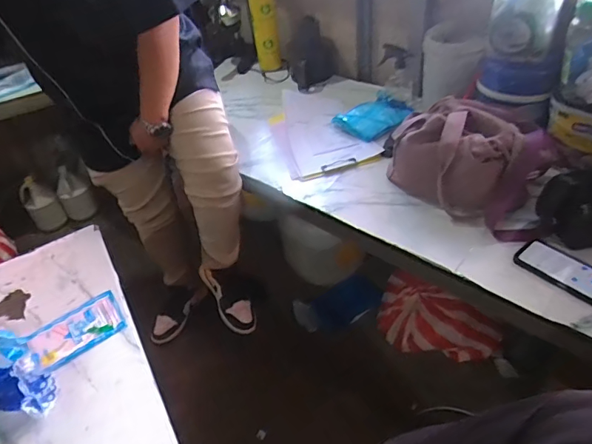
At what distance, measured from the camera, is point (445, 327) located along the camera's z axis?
143.0 centimetres

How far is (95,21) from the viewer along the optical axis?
0.98m

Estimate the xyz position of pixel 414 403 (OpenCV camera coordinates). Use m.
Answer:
(0.385, 0.593, 1.458)

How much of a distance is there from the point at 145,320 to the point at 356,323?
117.5 centimetres

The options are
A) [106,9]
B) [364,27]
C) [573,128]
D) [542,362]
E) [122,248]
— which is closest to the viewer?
[106,9]

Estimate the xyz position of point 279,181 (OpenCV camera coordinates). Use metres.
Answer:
(-0.044, -0.107, 1.189)

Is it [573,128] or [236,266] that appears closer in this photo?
[573,128]

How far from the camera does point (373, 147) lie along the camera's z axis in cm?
124.9

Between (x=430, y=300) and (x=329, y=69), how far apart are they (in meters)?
0.88

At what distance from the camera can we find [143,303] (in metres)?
2.25

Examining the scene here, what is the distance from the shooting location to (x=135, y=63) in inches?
40.25

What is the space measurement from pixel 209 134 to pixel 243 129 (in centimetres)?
43.1

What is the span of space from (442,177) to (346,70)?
2.813 feet

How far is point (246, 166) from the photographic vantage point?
1.27 metres

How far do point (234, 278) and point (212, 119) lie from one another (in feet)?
2.45

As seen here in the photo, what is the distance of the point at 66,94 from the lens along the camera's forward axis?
42.14 inches

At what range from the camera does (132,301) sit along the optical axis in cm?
224.8

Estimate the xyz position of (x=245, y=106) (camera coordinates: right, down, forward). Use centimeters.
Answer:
(-18.7, -42.7, 164.7)

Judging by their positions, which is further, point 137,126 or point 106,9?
point 137,126

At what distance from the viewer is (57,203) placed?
2183 mm

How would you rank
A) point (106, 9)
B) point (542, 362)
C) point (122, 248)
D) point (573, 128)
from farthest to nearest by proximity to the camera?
point (122, 248) → point (542, 362) → point (573, 128) → point (106, 9)

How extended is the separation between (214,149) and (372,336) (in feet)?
2.80

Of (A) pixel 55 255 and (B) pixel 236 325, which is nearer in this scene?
(A) pixel 55 255
